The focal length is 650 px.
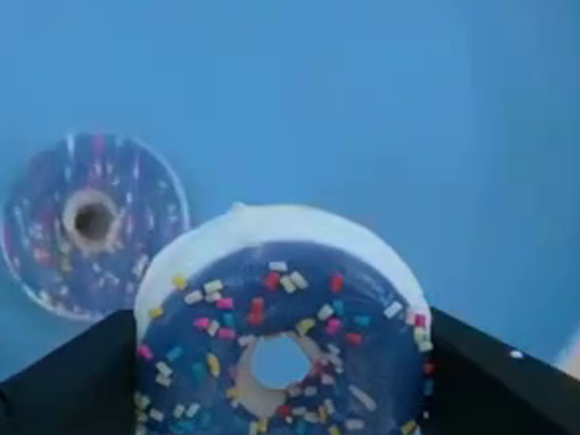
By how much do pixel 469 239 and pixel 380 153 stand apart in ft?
0.097

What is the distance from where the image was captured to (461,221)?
0.159m

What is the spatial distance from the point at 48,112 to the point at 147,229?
1.51 inches

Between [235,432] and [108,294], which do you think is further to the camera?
[108,294]

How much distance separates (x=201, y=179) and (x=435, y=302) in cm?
6.3

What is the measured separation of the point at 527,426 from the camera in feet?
0.242

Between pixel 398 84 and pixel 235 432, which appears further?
pixel 398 84

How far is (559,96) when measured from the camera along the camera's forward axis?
0.530 feet

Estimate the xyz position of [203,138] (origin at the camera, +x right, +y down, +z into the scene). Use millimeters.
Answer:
(-21, -19, 152)

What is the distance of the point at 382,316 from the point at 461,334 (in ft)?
0.038

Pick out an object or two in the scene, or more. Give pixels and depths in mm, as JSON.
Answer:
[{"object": "smaller purple-iced donut", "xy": [94, 223], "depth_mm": 134}, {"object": "blue plate", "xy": [416, 44], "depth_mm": 159}]

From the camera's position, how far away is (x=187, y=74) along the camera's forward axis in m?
0.151

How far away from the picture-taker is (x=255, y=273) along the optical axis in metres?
0.094

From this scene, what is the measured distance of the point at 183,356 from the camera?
91 mm

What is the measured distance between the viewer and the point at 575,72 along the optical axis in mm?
161

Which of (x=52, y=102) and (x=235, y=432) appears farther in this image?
(x=52, y=102)

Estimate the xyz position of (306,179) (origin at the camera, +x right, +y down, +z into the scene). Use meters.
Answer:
(0.004, -0.009, 0.155)

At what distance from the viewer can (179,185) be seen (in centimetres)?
15.0
